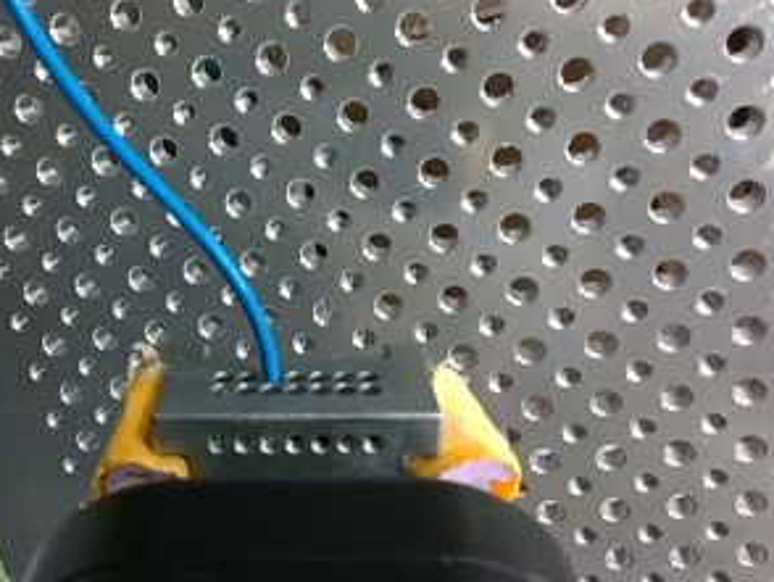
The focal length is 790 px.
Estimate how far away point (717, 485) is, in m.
0.251
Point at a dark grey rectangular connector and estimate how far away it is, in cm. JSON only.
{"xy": [335, 425], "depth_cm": 10.9}
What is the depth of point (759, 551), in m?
0.257
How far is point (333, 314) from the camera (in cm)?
25.7
